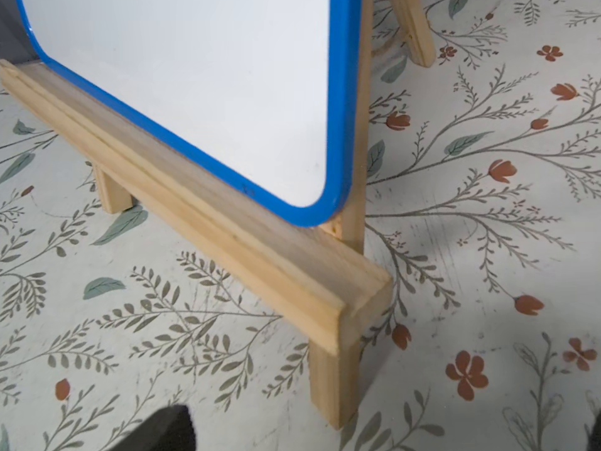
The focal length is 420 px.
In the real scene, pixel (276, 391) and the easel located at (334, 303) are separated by 11 cm, point to point.
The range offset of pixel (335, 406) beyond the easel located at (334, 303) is 6 cm.
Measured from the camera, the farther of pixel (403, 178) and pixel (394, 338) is pixel (403, 178).
